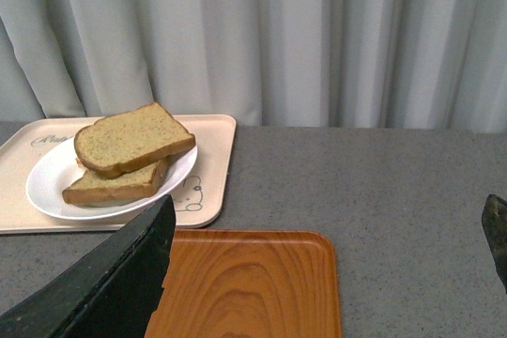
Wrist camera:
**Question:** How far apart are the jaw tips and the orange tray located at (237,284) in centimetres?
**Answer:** 34.1 centimeters

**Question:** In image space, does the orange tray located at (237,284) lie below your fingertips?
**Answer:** yes

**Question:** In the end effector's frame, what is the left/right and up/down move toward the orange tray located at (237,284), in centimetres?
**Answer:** left by 6.6 centimeters, down by 28.2 centimeters

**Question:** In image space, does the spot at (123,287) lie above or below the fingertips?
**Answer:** below

